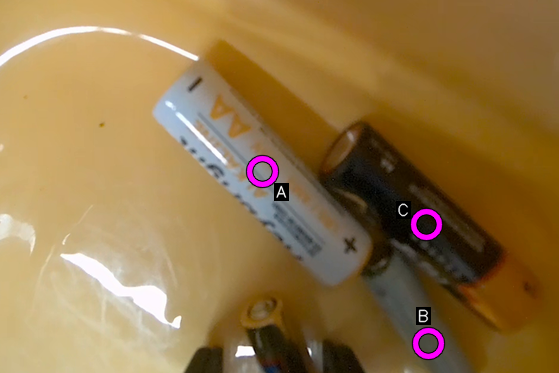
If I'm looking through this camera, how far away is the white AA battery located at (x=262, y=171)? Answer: Roughly 0.073m.
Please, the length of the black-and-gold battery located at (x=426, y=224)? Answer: Roughly 0.051m.
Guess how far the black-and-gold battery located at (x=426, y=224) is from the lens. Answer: Roughly 0.074m.
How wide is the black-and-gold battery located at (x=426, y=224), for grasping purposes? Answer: Roughly 0.014m.
